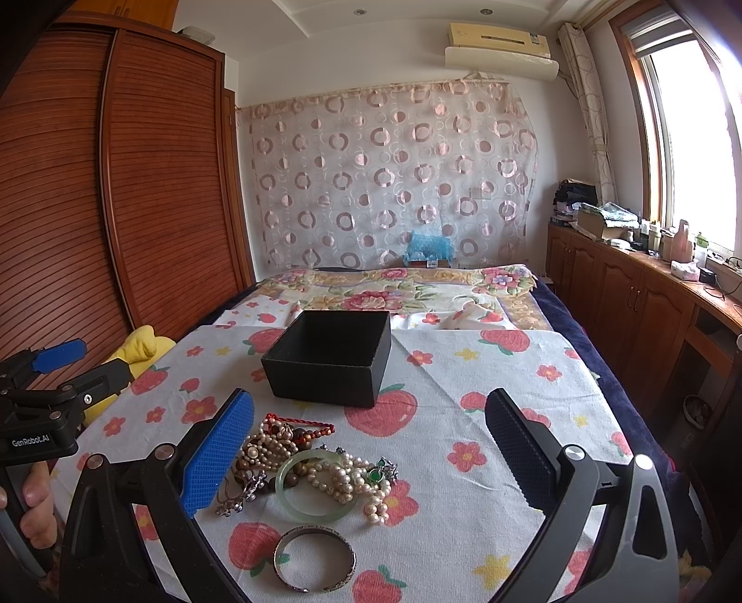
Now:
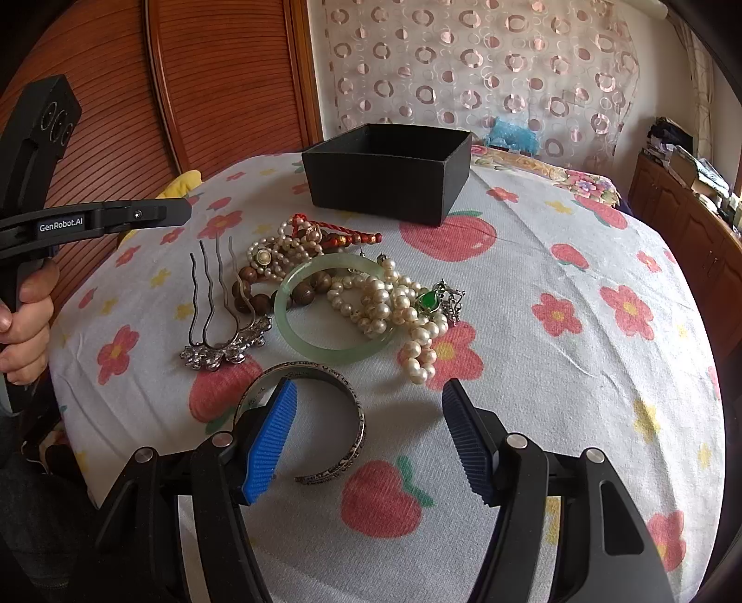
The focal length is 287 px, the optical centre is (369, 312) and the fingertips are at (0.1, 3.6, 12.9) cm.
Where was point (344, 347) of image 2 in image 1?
[328, 512]
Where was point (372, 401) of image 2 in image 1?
[355, 539]
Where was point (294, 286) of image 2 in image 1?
[284, 477]
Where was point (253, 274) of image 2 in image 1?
[247, 464]
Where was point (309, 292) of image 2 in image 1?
[294, 478]
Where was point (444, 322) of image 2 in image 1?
[388, 485]
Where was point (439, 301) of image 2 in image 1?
[382, 473]
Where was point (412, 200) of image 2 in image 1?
[350, 393]
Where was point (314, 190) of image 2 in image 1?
[273, 386]
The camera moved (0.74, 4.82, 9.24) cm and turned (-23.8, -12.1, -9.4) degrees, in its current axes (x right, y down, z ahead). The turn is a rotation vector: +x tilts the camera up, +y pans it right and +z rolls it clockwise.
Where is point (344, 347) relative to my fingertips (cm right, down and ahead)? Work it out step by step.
In image 1: (328, 512)
Lens distortion: too large to triangulate
Depth ≈ 15.1 cm
Right of the camera = (x - centre x) × depth / focal length = (344 - 369) × 15.1 / 287 = -1.3 cm
Down from the camera = (y - centre y) × depth / focal length = (347 - 312) × 15.1 / 287 = 1.8 cm
Offset = (right, down, depth) - fingertips = (-1.3, 1.8, 15.1) - (0.1, 3.6, 12.9) = (-1.4, -1.8, 2.2) cm
Between the fingers? no
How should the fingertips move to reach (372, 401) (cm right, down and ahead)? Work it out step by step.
In image 1: (355, 539)
Lens distortion: too large to triangulate
Depth ≈ 12.8 cm
Right of the camera = (x - centre x) × depth / focal length = (372 - 369) × 12.8 / 287 = 0.1 cm
Down from the camera = (y - centre y) × depth / focal length = (401 - 312) × 12.8 / 287 = 4.0 cm
Offset = (right, down, depth) - fingertips = (0.1, 4.0, 12.8) - (0.1, 3.6, 12.9) = (0.0, 0.4, -0.1) cm
Between the fingers? yes
